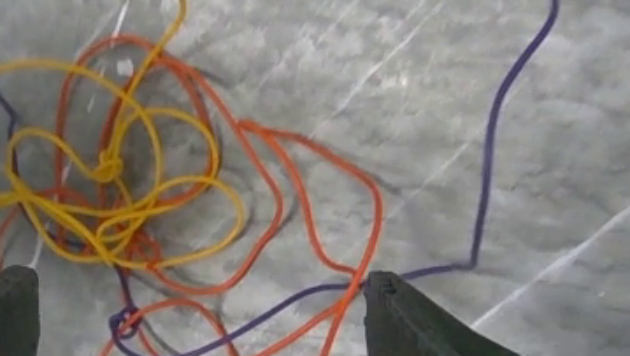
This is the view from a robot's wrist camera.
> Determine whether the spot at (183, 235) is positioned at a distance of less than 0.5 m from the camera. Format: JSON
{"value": true}
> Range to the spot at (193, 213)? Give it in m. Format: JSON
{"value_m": 0.251}
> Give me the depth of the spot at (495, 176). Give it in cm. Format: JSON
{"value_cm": 21.8}
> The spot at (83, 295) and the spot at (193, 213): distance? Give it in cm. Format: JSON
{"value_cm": 5.5}
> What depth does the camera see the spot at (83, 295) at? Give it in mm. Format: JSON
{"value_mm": 267}
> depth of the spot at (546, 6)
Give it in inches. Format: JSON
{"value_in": 8.4}
